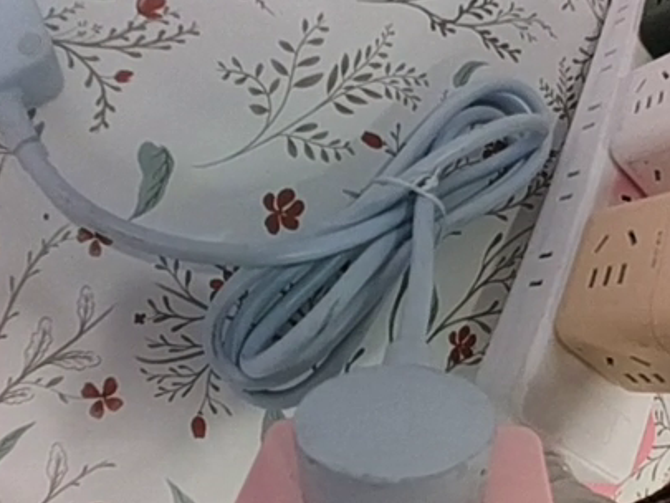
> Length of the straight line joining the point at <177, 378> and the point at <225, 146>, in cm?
8.4 centimetres.
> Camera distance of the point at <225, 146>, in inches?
7.9 inches.
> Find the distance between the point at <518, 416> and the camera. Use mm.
179 millimetres.
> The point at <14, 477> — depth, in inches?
6.5 inches.
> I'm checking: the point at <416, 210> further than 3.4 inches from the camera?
Yes.
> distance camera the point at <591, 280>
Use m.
0.178 metres.
